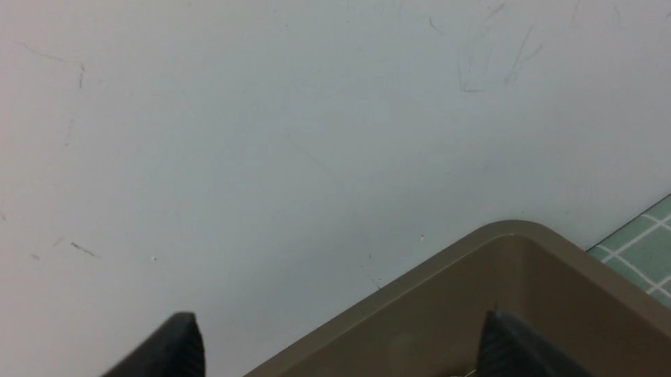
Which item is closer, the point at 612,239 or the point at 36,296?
the point at 36,296

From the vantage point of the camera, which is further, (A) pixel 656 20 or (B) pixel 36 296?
(A) pixel 656 20

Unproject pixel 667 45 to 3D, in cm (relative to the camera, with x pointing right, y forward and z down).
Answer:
(20.9, 40.0, -9.1)

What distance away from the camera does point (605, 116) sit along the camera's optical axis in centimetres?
41.0

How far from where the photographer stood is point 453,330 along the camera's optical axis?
0.421 meters

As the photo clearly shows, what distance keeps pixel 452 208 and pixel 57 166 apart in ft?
0.761

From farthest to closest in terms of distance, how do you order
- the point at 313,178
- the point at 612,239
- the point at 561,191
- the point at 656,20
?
the point at 612,239
the point at 561,191
the point at 656,20
the point at 313,178

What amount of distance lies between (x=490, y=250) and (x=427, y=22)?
0.163 metres

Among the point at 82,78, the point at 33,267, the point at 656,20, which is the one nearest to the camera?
the point at 82,78

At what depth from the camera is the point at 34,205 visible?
0.918ft

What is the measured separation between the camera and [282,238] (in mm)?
350

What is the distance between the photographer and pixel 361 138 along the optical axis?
0.338 meters

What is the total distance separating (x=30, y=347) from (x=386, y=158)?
0.697ft

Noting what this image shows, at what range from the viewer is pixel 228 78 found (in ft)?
0.946

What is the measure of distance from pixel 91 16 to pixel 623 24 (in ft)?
0.974

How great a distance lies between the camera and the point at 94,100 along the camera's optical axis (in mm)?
267

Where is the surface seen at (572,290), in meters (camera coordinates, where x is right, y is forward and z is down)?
(0.150, 0.396, 0.065)

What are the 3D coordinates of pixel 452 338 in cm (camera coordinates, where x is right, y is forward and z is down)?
(8.0, 42.4, 10.3)

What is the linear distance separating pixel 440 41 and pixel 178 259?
7.06 inches

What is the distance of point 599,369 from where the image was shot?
0.397 metres

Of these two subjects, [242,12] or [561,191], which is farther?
[561,191]

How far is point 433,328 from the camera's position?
41.3cm

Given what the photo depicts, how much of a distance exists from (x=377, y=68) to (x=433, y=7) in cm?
4.1
